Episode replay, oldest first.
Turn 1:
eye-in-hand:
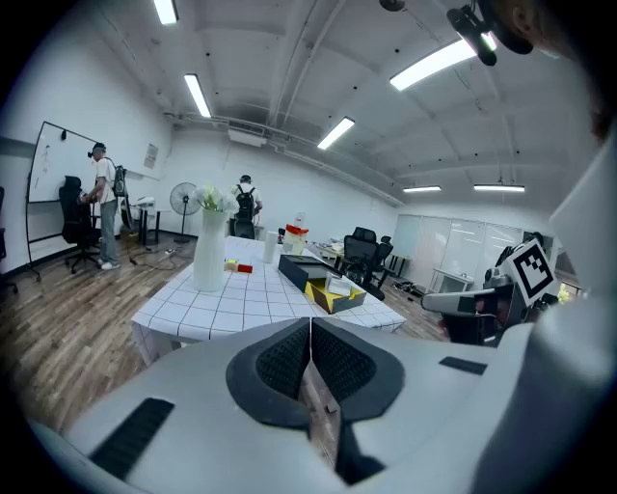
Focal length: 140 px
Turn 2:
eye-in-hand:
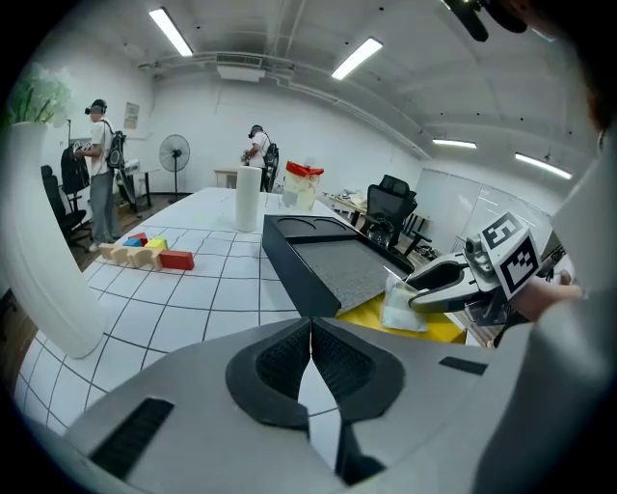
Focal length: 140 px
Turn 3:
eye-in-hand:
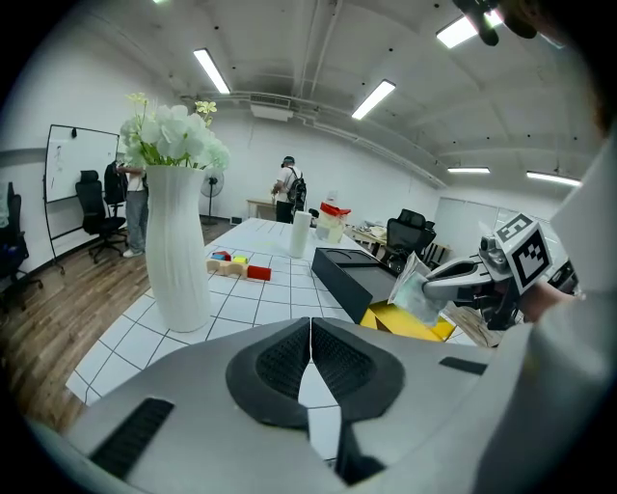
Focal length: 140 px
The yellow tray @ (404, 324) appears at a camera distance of 28.7 centimeters.
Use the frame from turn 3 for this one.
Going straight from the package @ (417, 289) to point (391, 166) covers 483.1 centimeters.
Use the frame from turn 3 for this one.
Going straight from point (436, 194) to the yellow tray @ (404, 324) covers 610.1 centimeters.
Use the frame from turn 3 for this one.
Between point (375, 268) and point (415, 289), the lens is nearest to point (415, 289).
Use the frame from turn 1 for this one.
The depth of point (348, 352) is 6.6 centimeters.
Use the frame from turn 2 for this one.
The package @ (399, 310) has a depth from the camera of 20.6 centimeters.
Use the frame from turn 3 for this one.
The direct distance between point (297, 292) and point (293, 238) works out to 23.7 centimeters.
